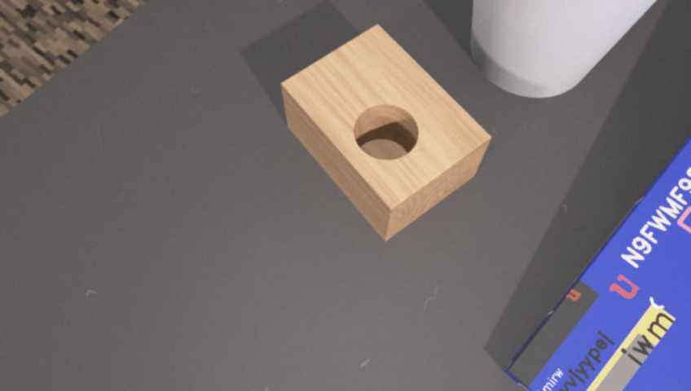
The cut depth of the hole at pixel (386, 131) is 28 mm.
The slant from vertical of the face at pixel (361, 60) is 90°.
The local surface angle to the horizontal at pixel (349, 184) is 90°.
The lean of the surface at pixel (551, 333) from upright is 81°.
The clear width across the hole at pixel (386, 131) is 26 mm.
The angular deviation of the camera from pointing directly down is 25°.
